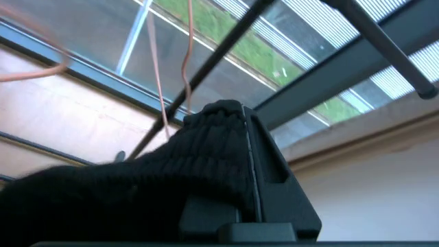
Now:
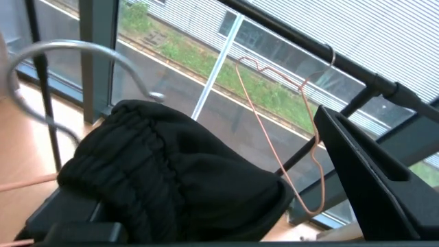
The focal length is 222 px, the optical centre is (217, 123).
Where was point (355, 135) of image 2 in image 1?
on the gripper
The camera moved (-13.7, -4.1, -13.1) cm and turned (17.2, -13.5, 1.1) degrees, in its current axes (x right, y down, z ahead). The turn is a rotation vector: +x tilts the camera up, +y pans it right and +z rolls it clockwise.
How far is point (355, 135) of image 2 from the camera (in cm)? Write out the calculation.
In image 1: it moves with the camera, so can't triangulate
Estimated depth ≈ 11.9 cm
